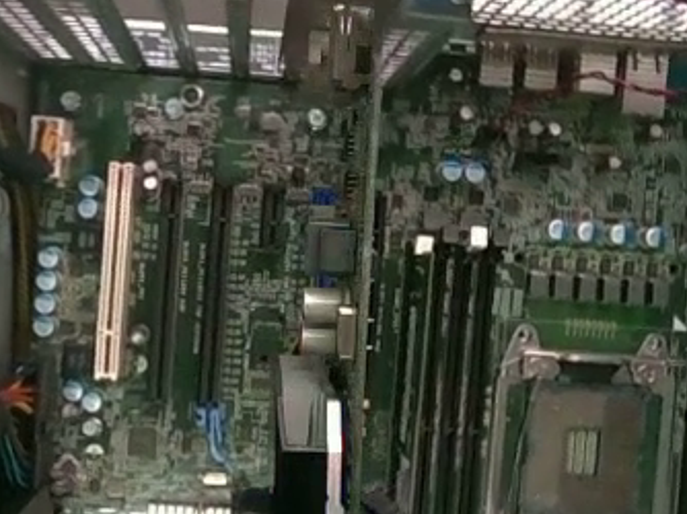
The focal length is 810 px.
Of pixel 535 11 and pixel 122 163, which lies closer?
pixel 535 11

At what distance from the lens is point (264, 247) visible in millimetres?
327

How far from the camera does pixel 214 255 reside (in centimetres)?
31.8

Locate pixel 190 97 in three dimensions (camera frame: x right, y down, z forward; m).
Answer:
(-0.062, -0.065, 0.325)

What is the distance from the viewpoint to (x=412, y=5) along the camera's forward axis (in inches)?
8.90

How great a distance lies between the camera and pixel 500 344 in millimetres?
342

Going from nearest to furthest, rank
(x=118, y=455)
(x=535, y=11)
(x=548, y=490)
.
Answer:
1. (x=535, y=11)
2. (x=118, y=455)
3. (x=548, y=490)

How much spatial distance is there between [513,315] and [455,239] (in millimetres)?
47

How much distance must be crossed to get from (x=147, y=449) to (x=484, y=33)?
0.209m

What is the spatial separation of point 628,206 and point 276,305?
15.2 cm

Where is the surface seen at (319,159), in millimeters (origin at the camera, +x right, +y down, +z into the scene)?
(-10, -40, 333)

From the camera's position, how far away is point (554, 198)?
0.345 metres

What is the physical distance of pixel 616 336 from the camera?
0.348 meters

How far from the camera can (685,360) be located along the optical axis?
35.1 centimetres

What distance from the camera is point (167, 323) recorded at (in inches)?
12.62

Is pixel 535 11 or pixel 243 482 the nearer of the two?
pixel 535 11

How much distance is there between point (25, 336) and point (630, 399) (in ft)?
0.820
